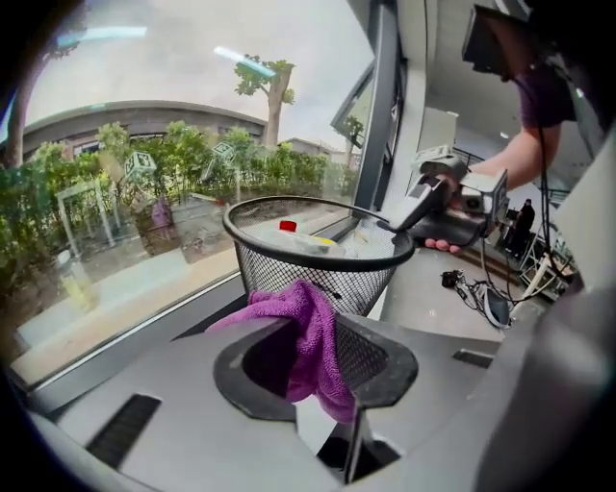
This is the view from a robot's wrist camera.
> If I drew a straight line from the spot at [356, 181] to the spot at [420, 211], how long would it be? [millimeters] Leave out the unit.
788
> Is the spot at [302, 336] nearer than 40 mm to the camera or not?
No
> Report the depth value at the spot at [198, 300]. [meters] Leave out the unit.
0.225
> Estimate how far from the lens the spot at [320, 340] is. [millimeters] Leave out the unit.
97
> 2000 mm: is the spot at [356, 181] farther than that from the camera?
No
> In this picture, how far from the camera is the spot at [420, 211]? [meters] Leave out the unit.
0.177
